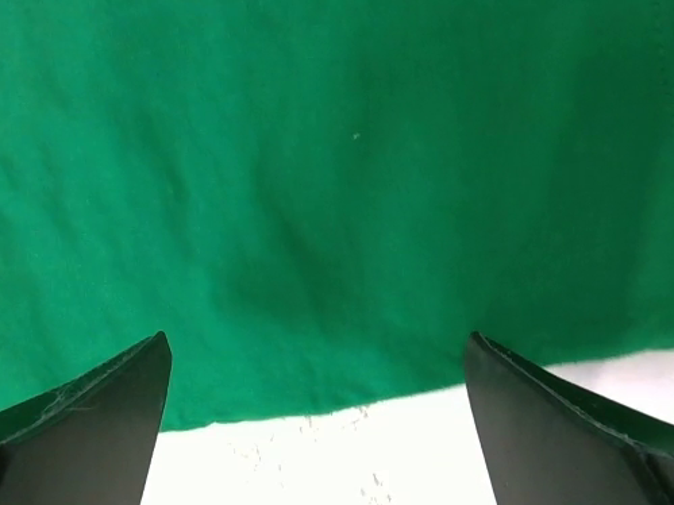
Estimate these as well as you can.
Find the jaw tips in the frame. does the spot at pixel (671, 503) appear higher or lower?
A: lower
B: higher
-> A
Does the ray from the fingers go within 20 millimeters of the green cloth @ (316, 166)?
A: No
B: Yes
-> A
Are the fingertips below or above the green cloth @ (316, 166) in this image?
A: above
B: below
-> B
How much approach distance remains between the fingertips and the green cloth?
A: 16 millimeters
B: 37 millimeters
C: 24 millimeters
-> B
